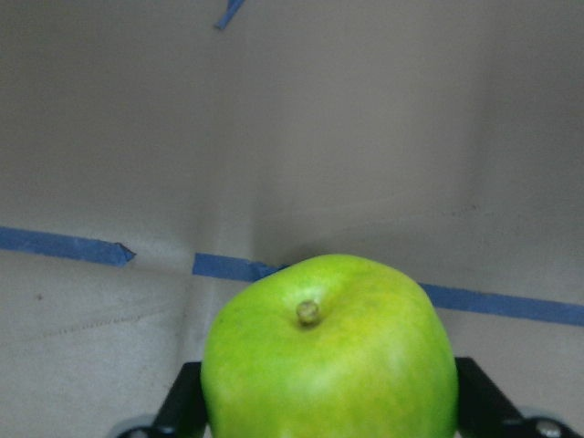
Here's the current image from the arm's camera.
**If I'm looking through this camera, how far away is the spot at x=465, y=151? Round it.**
18 cm

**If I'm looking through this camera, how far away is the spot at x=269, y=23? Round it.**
17 cm

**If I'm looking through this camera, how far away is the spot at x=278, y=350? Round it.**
12 cm

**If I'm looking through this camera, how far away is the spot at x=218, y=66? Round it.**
18 cm

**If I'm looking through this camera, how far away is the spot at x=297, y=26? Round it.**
17 cm

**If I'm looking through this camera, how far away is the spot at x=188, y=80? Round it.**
18 cm

